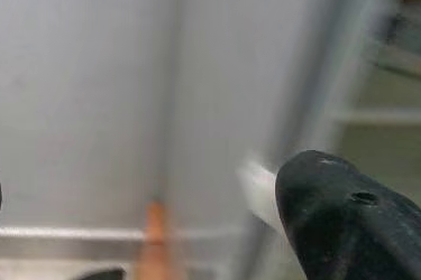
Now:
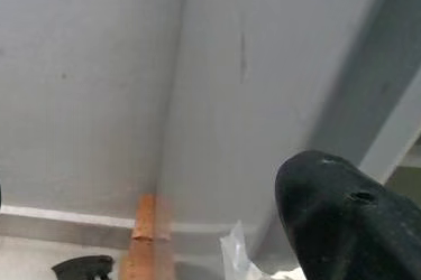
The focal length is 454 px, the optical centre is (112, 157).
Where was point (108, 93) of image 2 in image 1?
[114, 114]
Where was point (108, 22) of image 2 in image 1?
[112, 52]
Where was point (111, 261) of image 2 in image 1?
[124, 272]
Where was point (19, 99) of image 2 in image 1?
[36, 125]
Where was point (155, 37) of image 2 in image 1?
[153, 62]
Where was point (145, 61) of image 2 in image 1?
[145, 83]
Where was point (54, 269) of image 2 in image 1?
out of view
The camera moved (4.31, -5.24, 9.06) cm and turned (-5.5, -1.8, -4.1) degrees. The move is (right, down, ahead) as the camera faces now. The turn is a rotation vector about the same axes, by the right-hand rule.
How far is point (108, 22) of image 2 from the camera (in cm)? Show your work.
Match in image 1: (112, 52)
Lens distortion: small
Without the rotation = (112, 52) rotated by (5.5, 1.8, 4.1) degrees = (136, 6)
Disparity in x = 136 - 108 = 28 px
Pixels from centre = 136 - 112 = 24 px
Depth = (focal length * move right - pixels from centre * move ahead) / disparity = (454 * 4.31 - 24 * 9.06) / 28 = (1956.74 - 217.44) / 28 = 1739.3 / 28 = 62.1 cm
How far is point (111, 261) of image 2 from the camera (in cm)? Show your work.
Match in image 1: (124, 272)
Lens distortion: small
Without the rotation = (124, 272) rotated by (5.5, 1.8, 4.1) degrees = (131, 228)
Disparity in y = 228 - 261 = -33 px
Pixels from centre = 228 - 157 = 71 px
Depth = (focal length * move down - pixels from centre * move ahead) / disparity = (454 * (-5.24) - 71 * 9.06) / (-33) = (-2378.96 - 643.26) / (-33) = -3022.22 / (-33) = 91.6 cm
